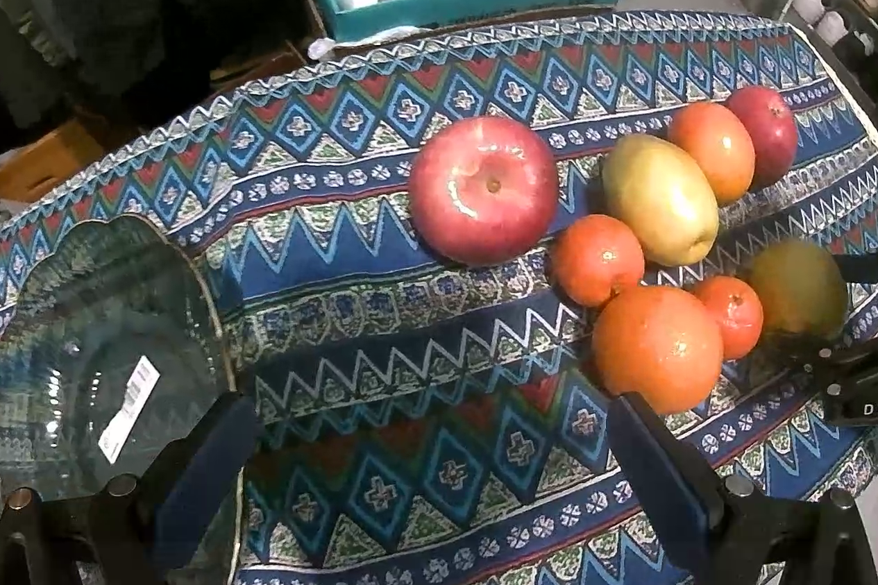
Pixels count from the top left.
[request] If this photo were cropped to just its left half, would most of the yellow-green pear survive the crop? Return JSON.
[reply] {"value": "no"}
[request] If a spotlight crossed the photo starting at the right edge, would it light the dark red apple at pixel (762,136) after or before lighting the centre? Return JSON.
[reply] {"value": "before"}
[request] If the large red apple at pixel (484,187) were pushed toward the left edge of the photo, would it get horizontally farther from the yellow-green pear? Return JSON.
[reply] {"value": "yes"}
[request] If the photo were flipped vertically, which side would the small tangerine at pixel (597,257) be on, left or right? Return JSON.
[reply] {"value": "right"}
